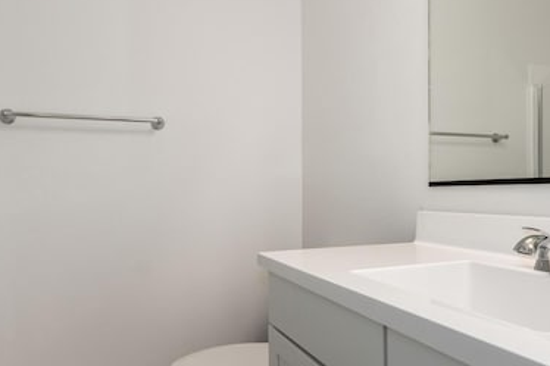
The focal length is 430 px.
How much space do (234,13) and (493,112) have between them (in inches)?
46.6

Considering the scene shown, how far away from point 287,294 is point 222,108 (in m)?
1.10

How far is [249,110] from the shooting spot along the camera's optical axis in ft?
6.24

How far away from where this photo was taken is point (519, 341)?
441 millimetres

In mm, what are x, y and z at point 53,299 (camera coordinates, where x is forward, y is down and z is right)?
(1598, 434, -828)

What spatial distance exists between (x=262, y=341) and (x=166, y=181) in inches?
32.6

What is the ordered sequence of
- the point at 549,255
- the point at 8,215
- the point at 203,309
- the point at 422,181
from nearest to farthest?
the point at 549,255 → the point at 422,181 → the point at 8,215 → the point at 203,309

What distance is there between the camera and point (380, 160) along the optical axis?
1.47 meters

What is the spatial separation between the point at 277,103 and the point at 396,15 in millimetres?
696

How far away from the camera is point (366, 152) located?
1537 mm

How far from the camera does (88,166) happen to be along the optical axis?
165 centimetres

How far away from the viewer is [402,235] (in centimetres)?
136

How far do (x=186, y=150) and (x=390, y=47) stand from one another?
881mm

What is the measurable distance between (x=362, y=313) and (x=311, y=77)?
4.69 ft

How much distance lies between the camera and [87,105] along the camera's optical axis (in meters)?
1.64

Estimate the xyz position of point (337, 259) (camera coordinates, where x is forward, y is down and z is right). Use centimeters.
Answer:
(97, 17, 14)

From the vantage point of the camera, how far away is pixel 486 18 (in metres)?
1.14

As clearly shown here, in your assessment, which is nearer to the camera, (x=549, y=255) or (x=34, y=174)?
(x=549, y=255)

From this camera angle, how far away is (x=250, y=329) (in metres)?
1.89

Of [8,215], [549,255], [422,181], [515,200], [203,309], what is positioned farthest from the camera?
[203,309]

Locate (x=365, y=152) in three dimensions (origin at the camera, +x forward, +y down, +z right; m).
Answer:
(1.54, -0.11, 0.32)

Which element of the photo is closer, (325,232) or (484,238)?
(484,238)

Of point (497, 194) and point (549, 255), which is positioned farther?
point (497, 194)
